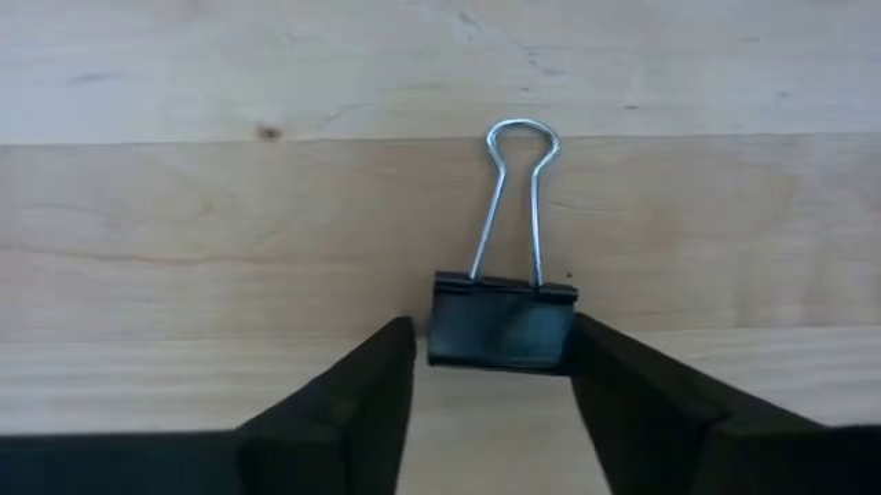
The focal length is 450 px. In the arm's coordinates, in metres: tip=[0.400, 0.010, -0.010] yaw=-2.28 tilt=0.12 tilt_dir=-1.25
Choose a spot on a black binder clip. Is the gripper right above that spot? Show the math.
Black binder clip: at (500, 319)
Where the gripper would land: (485, 329)
Error right in the picture ≈ 0.002 m
Error up in the picture ≈ 0.007 m
Picture right, in the arm's axes = (cos(yaw), sin(yaw)) = (cos(-2.28), sin(-2.28)) = (-0.651, -0.759)
Picture up, in the arm's axes = (-sin(yaw), cos(yaw)) = (0.759, -0.651)
Move = error right × picture right + error up × picture up = 0.002 × (-0.651, -0.759) + 0.007 × (0.759, -0.651) = (0.004, -0.006) m
Goal = tip + move = (0.400, 0.010) + (0.004, -0.006) = (0.404, 0.004) m
Length of the move = √(0.004² + (-0.006)²) = 0.007 m
Lined up (within 0.02 m)? 0.007 < 0.02, so yes
